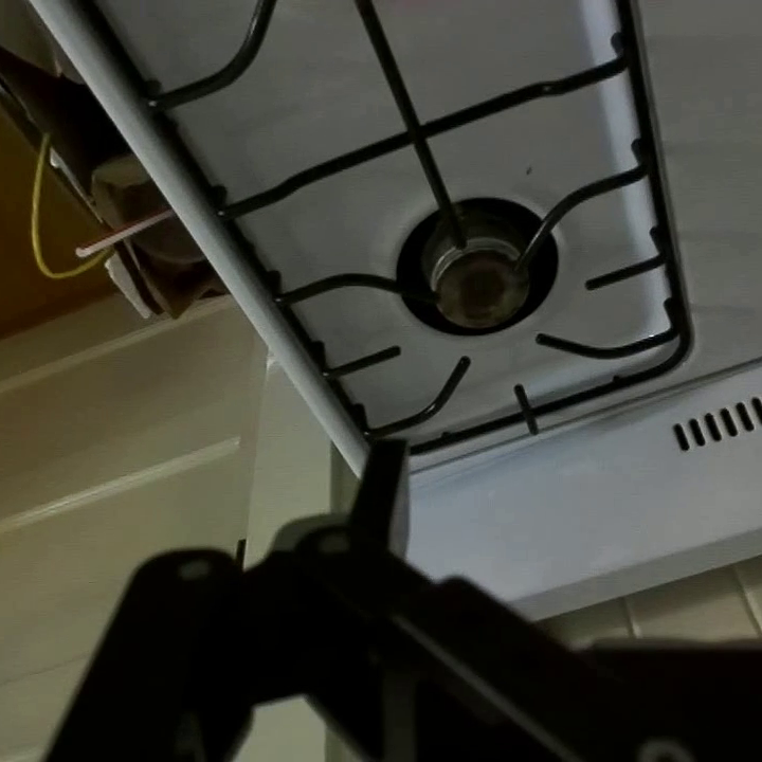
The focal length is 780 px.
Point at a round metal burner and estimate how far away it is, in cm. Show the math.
Pixel: (491, 292)
Endpoints: (398, 266), (555, 266)
Span in the image = 555 - 398 = 157 px
Real span ≈ 9.4 cm
Depth = focal length · real span / span in the image = 780 · 9.4 / 157 = 46.7 cm
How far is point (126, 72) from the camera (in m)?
0.346
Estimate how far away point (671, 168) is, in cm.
42.8
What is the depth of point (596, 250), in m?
0.464
